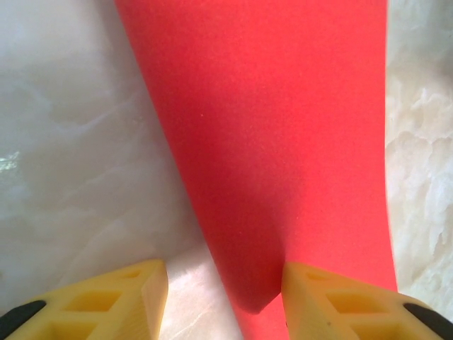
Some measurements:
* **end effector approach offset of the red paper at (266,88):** 2.8 cm
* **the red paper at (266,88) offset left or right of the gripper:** 1.4 cm right
